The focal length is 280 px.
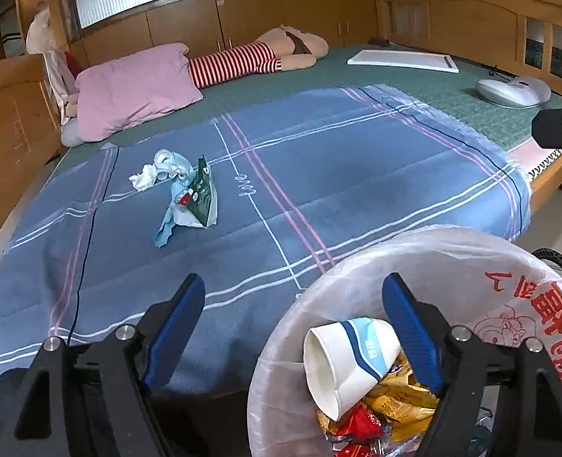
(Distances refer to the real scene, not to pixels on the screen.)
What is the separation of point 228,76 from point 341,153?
857mm

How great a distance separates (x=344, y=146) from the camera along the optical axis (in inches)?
18.84

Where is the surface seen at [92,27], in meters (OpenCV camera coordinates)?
(-1.055, -1.052, 0.956)

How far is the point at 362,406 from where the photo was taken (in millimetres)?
215

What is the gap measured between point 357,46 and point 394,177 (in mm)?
1492

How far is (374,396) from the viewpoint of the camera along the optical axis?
21.9 centimetres

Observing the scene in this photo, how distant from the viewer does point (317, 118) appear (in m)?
0.589

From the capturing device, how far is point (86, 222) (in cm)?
43.1

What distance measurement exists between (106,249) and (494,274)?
489 mm

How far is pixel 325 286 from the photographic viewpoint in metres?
0.219

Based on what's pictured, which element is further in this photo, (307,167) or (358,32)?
(358,32)

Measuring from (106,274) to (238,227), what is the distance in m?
0.201

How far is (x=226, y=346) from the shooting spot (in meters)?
0.258

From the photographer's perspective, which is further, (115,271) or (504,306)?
(115,271)

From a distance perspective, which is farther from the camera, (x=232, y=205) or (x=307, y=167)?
(x=307, y=167)

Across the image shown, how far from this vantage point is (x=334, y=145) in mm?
484

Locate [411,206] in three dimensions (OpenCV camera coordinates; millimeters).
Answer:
(172, -27, 339)

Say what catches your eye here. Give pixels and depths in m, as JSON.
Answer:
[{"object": "white board", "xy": [404, 60], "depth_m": 1.009}, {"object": "striped doll", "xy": [249, 62], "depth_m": 1.056}, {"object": "pink pillow", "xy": [136, 90], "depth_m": 0.832}, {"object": "blue plaid blanket", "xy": [304, 185], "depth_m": 0.408}, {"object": "plastic liner", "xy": [463, 249], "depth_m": 0.196}, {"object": "green wrapper", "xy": [202, 194], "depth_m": 0.390}]
